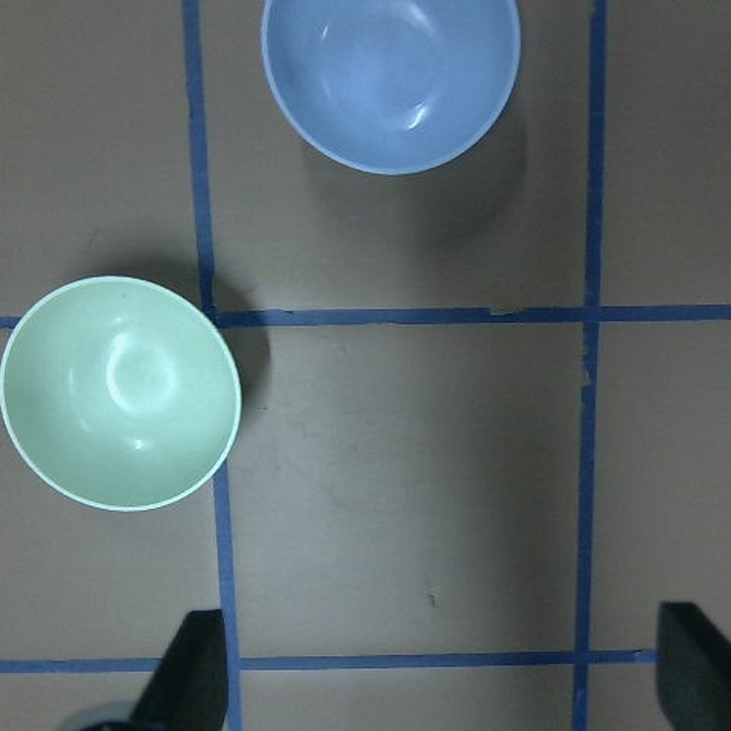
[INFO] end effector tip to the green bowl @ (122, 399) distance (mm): 339
